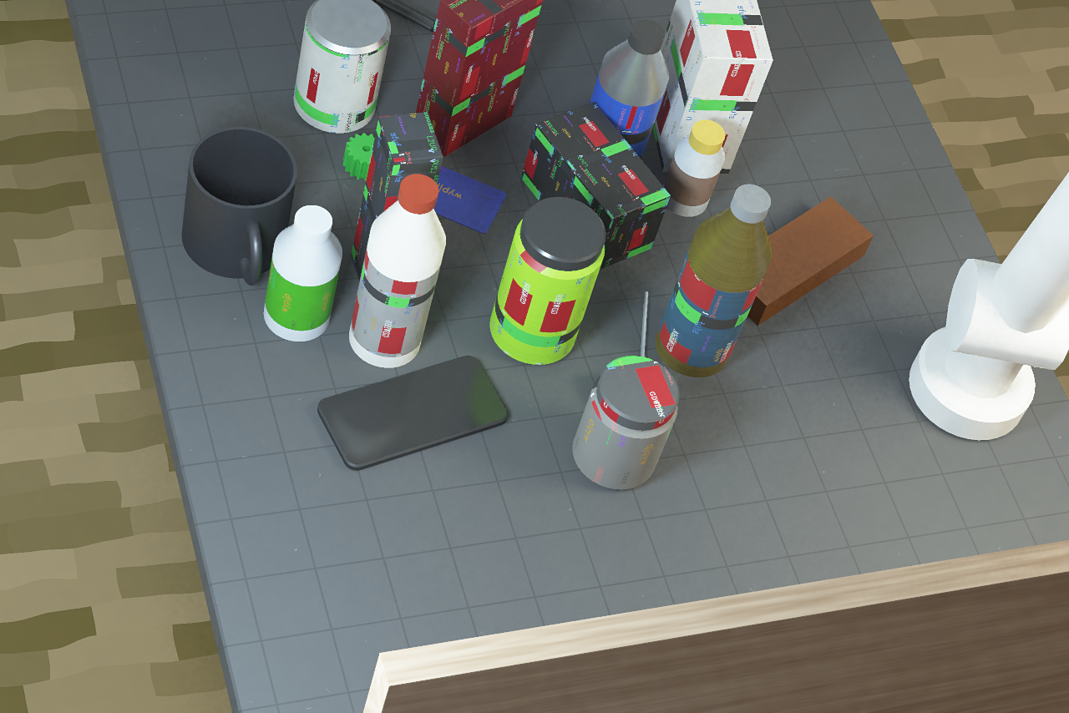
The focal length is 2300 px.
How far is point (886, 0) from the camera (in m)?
3.337
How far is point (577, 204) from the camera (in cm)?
187.0
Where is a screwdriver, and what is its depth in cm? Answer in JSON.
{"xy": [408, 13], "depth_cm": 215.0}
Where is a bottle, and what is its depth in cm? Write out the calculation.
Pixel: (716, 286)
Opposite edges: (683, 265), (755, 294)
Apparent size = √((755 - 683)² + (294 - 265)²) = 78 px
Actual size ≈ 6.4 cm
Depth = focal length · actual size / apparent size = 2300 · 6.4 / 78 = 188.7 cm
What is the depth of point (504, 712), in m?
1.279
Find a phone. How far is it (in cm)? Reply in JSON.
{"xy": [412, 412], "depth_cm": 188.1}
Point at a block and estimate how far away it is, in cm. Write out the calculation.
Pixel: (808, 256)
Opposite edges: (779, 228), (817, 285)
Apparent size = √((817 - 779)² + (285 - 228)²) = 69 px
Actual size ≈ 6.1 cm
Depth = focal length · actual size / apparent size = 2300 · 6.1 / 69 = 203.3 cm
